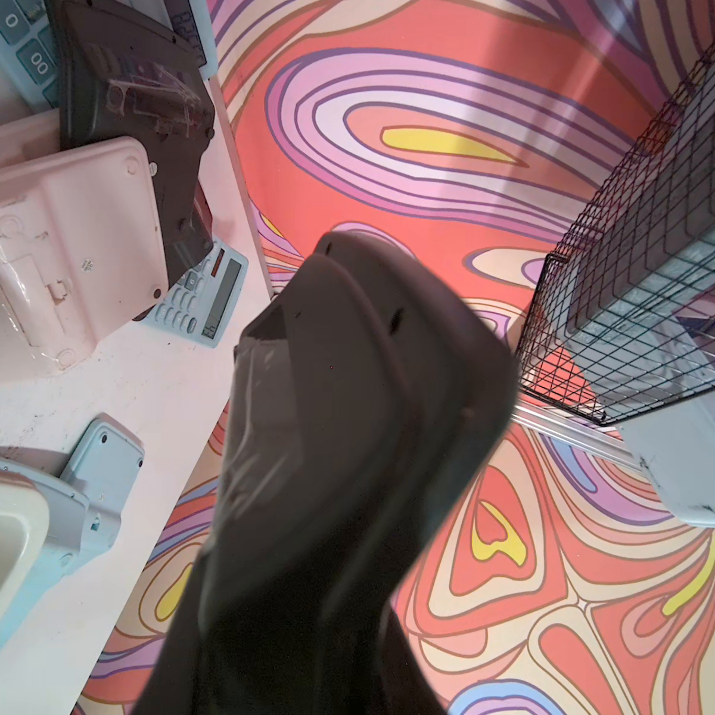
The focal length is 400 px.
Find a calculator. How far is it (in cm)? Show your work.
Position in the image: (196, 306)
Edge pixels: (177, 334), (244, 257)
Apparent span = sqrt((244 - 177)^2 + (334 - 257)^2) = 102 px
Actual span ≈ 12.8 cm
Distance = focal length * actual span / apparent span = 400 * 12.8 / 102 = 50.2 cm
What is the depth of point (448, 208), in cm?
47.4
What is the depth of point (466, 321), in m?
0.059
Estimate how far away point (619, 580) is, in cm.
66.2
